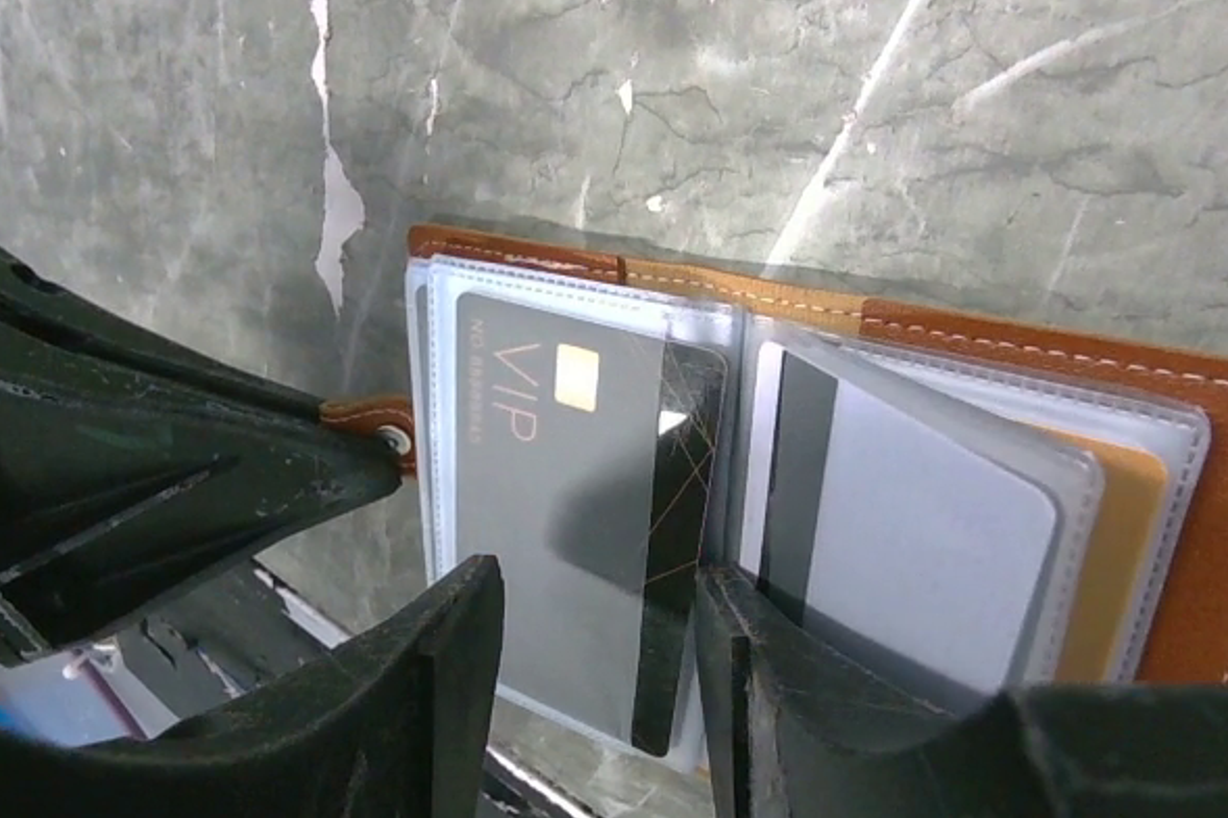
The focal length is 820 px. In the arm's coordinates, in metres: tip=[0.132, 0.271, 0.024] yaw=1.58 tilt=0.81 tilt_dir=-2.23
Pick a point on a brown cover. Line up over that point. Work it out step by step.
Brown cover: at (1220, 614)
Where the gripper would land: (621, 561)
Gap right in the image ~ 0.087 m
Gap up in the image ~ 0.020 m, after correcting for the viewing angle (in raw pixels, the point is below the landing spot)
Image right, in the arm's axes = (cos(yaw), sin(yaw)) = (cos(1.58), sin(1.58)) = (-0.009, 1.000)
Image up, in the arm's axes = (-sin(yaw), cos(yaw)) = (-1.000, -0.009)
Move = gap right * image right + gap up * image up = 0.087 * (-0.009, 1.000) + 0.020 * (-1.000, -0.009) = (-0.021, 0.087) m
Goal = tip + move = (0.132, 0.271) + (-0.021, 0.087) = (0.111, 0.358) m
Length of the move = sqrt((-0.021)**2 + 0.087**2) = 0.089 m
Already lined up (within 0.02 m)? 0.089 >= 0.02, so no
